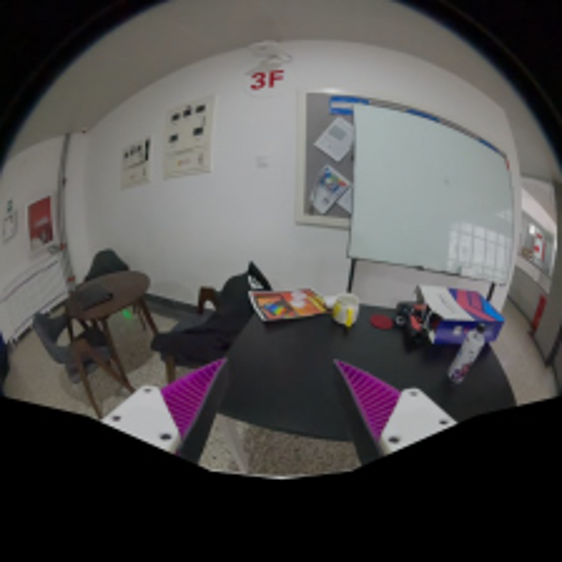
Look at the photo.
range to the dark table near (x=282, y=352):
24 in
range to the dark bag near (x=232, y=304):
38 in
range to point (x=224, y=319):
36 in
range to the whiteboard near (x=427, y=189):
35 in
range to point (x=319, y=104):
45 in
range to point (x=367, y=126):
35 in
